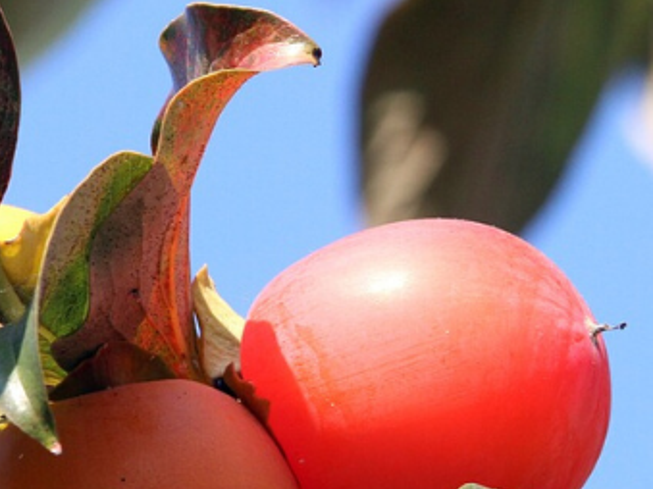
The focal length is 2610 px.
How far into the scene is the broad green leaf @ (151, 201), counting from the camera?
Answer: 47.2 cm.
